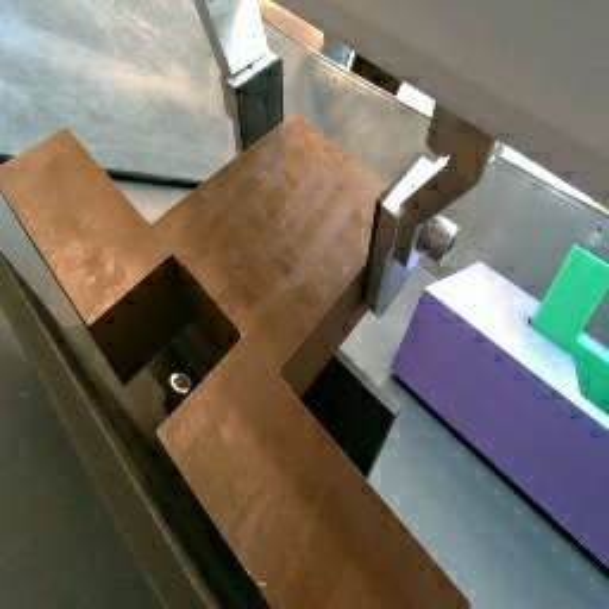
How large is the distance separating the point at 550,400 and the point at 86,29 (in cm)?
39.0

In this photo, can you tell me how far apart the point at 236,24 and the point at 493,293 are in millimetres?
278

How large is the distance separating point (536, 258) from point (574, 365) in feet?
0.788

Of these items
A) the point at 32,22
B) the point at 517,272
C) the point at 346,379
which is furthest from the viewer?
the point at 517,272

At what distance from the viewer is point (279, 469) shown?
0.090 metres

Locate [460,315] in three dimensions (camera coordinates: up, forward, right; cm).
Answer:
(-0.5, 22.9, 10.1)

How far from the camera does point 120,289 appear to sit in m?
0.114

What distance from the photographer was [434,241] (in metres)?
0.113

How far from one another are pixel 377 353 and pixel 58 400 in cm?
22.1

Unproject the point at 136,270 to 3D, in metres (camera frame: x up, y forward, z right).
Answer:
(0.008, 0.118, -0.051)

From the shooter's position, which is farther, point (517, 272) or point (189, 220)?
point (517, 272)

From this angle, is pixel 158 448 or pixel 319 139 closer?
pixel 158 448

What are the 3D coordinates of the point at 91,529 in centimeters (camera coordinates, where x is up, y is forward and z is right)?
(-5.1, 11.1, -6.2)

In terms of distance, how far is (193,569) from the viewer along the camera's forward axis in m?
0.077

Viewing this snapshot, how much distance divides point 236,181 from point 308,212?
0.029 meters

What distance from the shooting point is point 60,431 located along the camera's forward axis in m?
0.129

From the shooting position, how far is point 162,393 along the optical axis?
151 millimetres

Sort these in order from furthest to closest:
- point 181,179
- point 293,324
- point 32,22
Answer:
point 181,179 → point 32,22 → point 293,324

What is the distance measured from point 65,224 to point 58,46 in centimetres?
22.5

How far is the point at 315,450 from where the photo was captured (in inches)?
3.67

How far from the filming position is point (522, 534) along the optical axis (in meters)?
0.196

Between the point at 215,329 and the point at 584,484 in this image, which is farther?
the point at 584,484

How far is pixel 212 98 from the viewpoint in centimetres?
40.9
